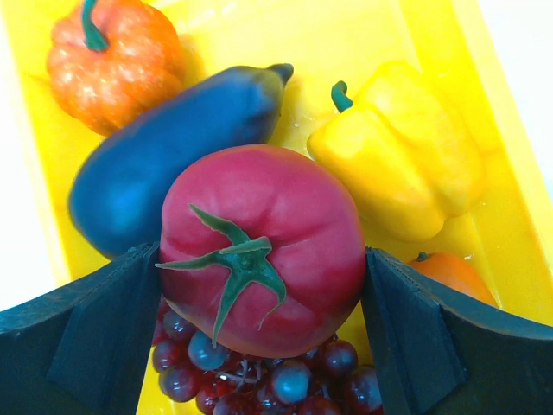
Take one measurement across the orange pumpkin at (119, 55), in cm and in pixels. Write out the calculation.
Actual span ≈ 8.1 cm
Opposite edges: (53, 96), (171, 24)
Apparent span = √((171 - 53)² + (96 - 24)²) = 138 px
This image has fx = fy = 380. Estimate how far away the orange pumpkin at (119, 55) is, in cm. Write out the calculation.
Depth = focal length × actual span / apparent span = 380 × 8.1 / 138 = 22.3 cm
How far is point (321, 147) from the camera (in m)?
0.180
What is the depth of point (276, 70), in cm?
21.9
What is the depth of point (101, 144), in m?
0.198
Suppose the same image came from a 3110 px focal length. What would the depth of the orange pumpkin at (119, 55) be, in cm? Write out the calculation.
Depth = focal length × actual span / apparent span = 3110 × 8.1 / 138 = 182.5 cm
